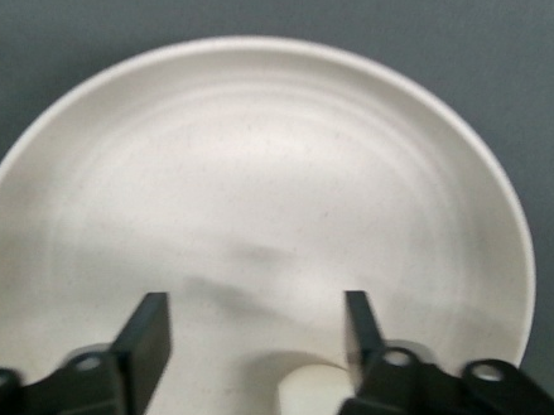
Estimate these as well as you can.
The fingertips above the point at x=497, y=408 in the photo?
Yes

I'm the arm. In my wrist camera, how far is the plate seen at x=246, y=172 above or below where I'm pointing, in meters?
Up by 0.053 m

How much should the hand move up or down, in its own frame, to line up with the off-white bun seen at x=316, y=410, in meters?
Down by 0.044 m

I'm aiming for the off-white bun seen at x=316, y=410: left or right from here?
Right

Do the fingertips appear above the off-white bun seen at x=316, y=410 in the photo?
Yes

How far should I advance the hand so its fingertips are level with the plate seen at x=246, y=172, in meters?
About 0.025 m

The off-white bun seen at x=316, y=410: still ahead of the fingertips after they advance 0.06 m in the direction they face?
No

